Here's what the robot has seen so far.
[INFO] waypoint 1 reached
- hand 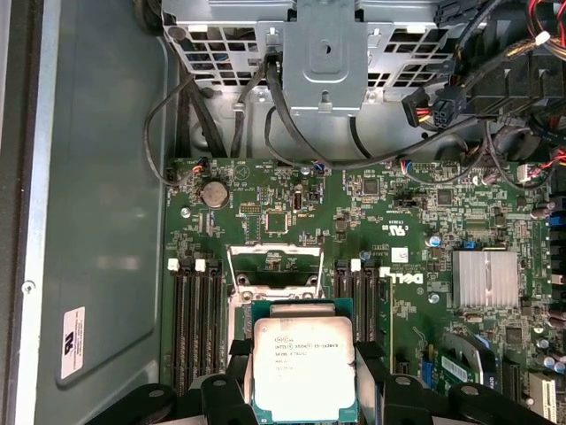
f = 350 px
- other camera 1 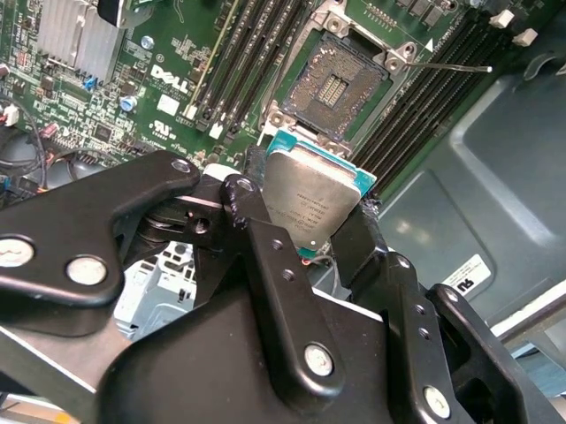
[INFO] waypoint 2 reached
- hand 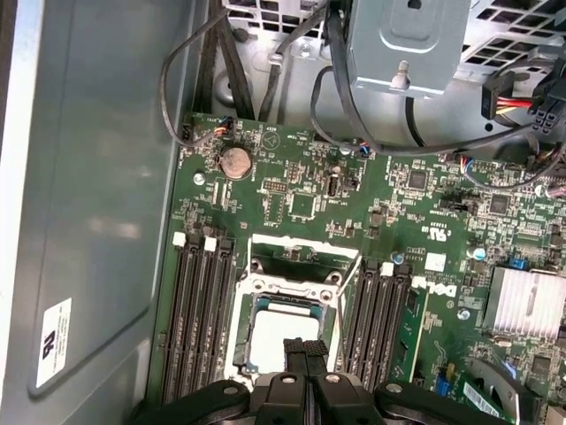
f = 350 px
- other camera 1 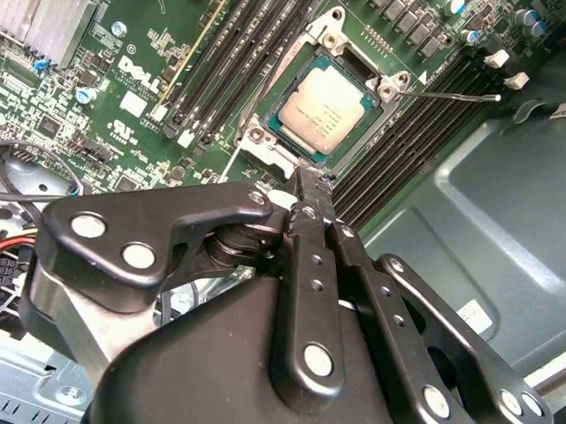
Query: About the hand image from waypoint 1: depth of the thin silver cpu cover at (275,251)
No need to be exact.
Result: Roughly 11 in.
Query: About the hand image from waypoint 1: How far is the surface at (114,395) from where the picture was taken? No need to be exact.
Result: The surface at (114,395) sits about 8 in away.
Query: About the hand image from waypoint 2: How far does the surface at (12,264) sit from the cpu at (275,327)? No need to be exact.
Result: About 7 in, straight-line.
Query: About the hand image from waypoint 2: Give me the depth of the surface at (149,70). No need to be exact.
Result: Estimated at 7 in.
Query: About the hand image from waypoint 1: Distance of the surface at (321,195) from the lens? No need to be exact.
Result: Roughly 11 in.
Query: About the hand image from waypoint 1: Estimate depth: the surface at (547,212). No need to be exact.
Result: 10 in, roughly.
